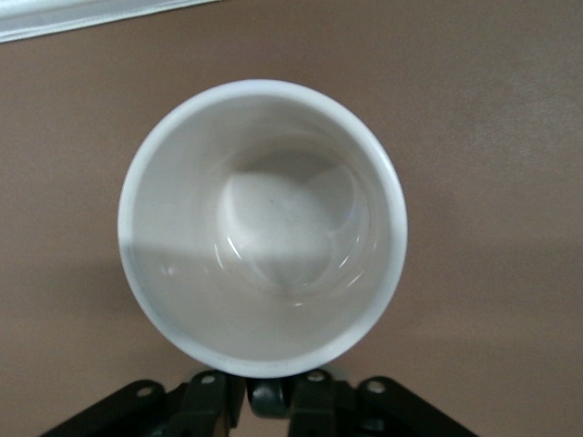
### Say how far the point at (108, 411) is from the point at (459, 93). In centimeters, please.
20.1cm.

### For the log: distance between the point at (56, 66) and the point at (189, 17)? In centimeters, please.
8.9cm.

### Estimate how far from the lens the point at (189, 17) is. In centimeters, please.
19.9cm.

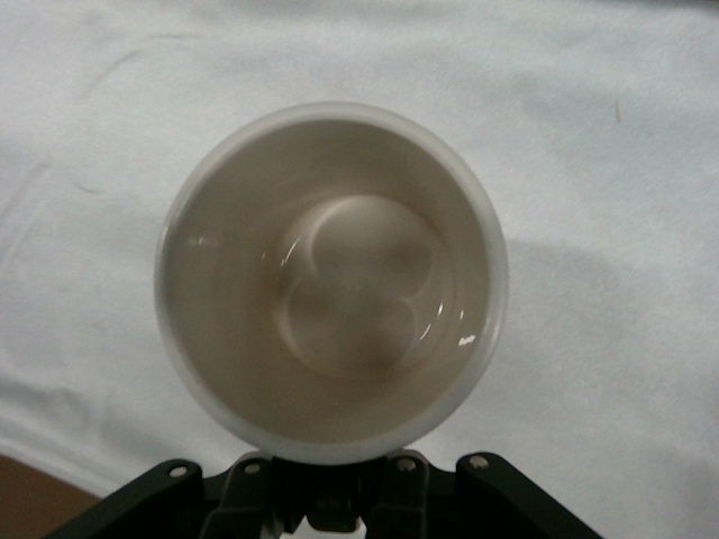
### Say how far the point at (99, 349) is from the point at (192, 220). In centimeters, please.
19.6cm.

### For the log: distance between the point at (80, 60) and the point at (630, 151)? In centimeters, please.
34.6cm.

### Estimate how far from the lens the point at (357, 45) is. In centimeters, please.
24.9cm.

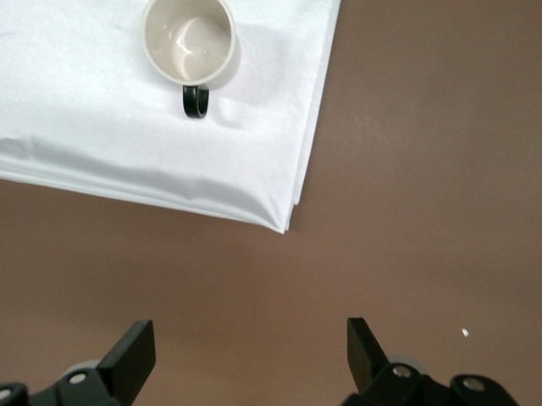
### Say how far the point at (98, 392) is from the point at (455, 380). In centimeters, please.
10.7cm.

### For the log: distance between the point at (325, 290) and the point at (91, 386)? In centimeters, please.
39.6cm.

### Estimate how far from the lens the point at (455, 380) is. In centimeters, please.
9.9cm.

